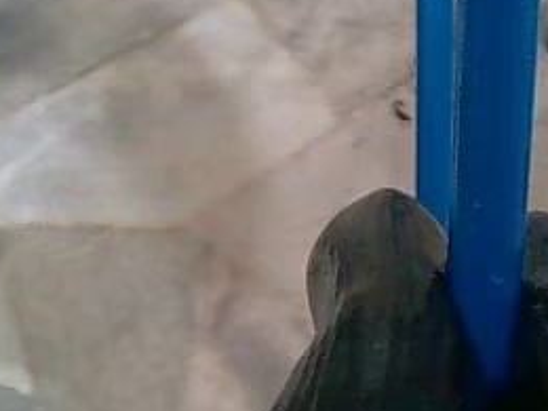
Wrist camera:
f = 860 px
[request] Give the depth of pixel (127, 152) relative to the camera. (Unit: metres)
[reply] around 0.745 m
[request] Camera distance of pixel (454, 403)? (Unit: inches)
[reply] around 2.3 in
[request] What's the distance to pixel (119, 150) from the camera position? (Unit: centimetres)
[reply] around 74.2 cm
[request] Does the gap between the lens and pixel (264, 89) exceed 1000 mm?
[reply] no
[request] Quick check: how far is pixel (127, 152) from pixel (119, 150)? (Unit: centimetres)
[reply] around 0.7 cm
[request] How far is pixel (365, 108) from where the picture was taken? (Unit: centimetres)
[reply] around 80.2 cm
